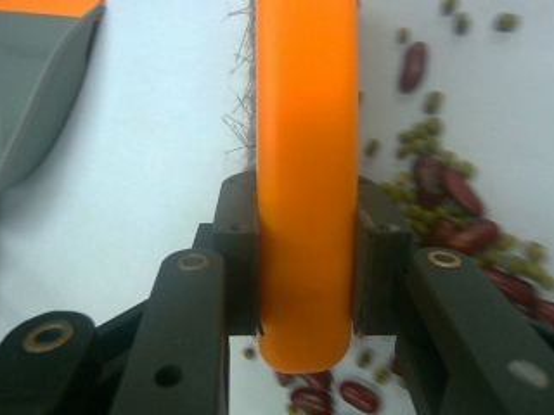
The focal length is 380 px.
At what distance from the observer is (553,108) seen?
10.2 cm

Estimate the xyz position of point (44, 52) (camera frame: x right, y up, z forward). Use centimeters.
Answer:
(-14.3, 9.5, 22.5)

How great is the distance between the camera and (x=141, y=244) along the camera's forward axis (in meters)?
0.182

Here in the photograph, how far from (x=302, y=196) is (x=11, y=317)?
0.257 meters

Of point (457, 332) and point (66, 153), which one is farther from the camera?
point (66, 153)

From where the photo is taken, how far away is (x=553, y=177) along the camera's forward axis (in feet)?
0.335

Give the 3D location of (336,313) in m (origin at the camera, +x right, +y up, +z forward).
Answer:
(0.014, -0.025, 0.087)

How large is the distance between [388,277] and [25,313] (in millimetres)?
248

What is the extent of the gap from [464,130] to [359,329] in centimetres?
6.8

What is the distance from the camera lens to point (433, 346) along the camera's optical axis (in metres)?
0.069

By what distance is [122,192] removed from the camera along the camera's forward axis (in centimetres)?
19.0

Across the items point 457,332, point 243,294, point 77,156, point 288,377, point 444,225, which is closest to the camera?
point 457,332

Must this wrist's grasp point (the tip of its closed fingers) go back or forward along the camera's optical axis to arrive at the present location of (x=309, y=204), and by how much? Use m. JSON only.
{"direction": "back", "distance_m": 0.032}

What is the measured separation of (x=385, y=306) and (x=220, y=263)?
1.47 inches

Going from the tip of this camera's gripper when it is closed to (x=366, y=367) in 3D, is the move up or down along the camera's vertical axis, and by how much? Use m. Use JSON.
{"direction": "down", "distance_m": 0.045}

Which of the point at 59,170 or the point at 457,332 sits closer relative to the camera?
the point at 457,332

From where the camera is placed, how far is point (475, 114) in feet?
0.366

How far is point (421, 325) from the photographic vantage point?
7.1cm

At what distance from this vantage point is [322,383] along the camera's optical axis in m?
0.133

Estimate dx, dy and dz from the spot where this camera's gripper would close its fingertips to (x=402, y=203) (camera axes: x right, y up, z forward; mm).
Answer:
(34, 10, 8)

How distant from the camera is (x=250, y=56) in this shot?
152 mm

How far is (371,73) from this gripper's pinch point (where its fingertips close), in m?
0.061

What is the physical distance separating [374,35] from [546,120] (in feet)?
0.190

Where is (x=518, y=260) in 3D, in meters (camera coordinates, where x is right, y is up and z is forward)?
(0.066, -0.015, 0.104)

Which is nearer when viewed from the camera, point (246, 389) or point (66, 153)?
point (246, 389)

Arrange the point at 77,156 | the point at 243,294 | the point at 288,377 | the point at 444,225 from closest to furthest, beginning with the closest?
the point at 243,294
the point at 444,225
the point at 288,377
the point at 77,156

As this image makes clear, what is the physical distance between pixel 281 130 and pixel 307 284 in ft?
0.112
